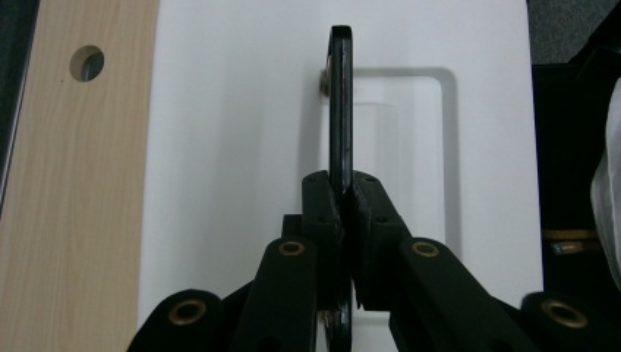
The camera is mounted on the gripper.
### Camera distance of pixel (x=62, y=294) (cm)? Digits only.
36.8

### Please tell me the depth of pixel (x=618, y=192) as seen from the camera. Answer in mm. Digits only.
315

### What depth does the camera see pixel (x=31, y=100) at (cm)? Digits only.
40.8

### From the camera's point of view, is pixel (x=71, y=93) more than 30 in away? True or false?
False

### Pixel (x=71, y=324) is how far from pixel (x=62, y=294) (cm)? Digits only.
3.7

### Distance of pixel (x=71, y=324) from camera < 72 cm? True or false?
True

